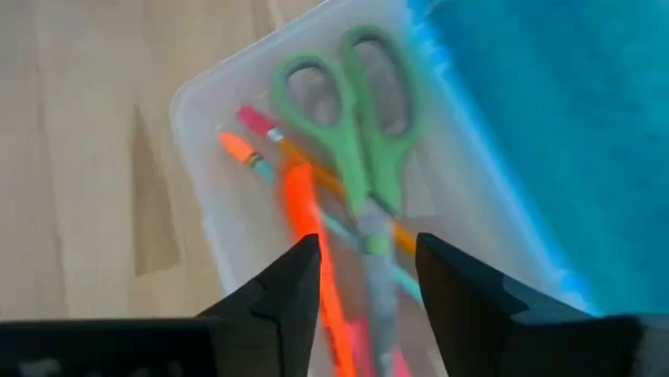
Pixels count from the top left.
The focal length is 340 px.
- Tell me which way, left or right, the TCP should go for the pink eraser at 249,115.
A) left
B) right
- A) left
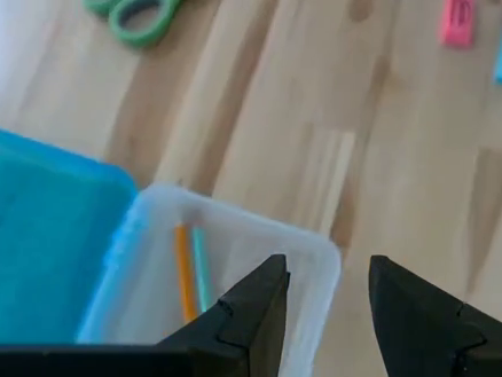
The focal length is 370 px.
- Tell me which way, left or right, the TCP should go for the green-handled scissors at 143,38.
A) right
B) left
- B) left
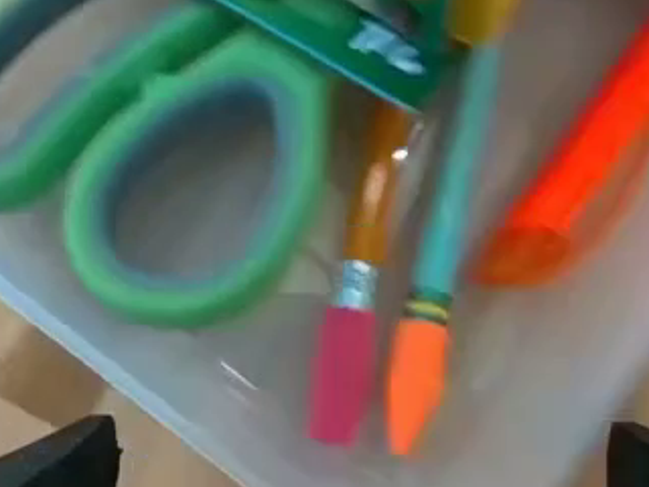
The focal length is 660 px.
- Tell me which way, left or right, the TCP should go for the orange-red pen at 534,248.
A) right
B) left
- A) right
